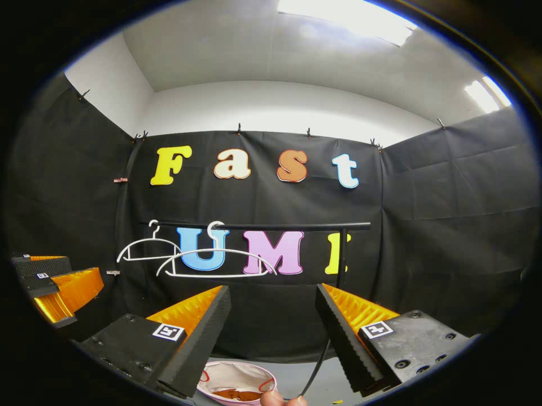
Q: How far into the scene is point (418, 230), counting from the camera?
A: Around 835 millimetres.
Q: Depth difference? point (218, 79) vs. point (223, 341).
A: Around 915 millimetres.
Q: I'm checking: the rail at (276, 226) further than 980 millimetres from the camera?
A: No.
